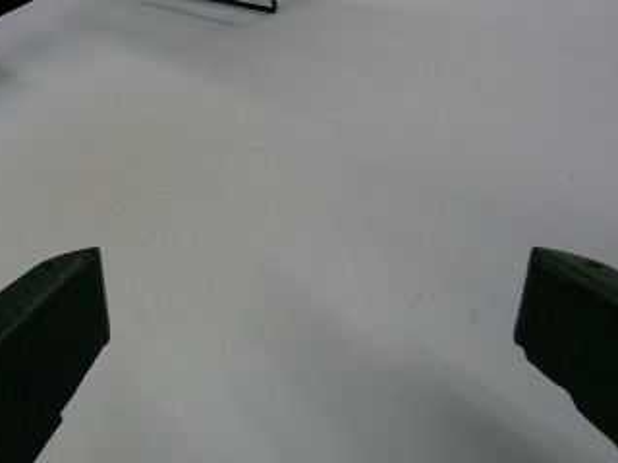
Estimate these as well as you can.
Say whether the spot at pixel (161, 396) sits closer to the lens than the spot at pixel (487, 176) does.
[1] No
[2] Yes
-> [2]
Tell me how far into the scene the spot at pixel (275, 118) sits, measured from the camera.
[1] 388 millimetres
[2] 236 millimetres
-> [2]
what is distance of the spot at pixel (87, 217) to the camera
[1] 352 millimetres
[2] 210 millimetres
[3] 592 millimetres
[4] 995 millimetres
-> [2]
